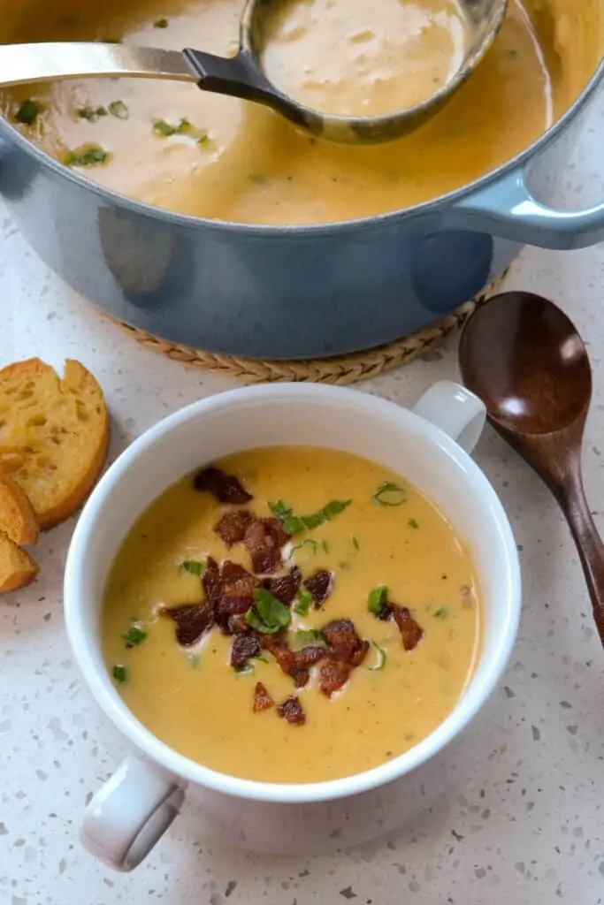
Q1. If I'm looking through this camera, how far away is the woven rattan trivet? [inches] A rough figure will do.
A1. 28 inches

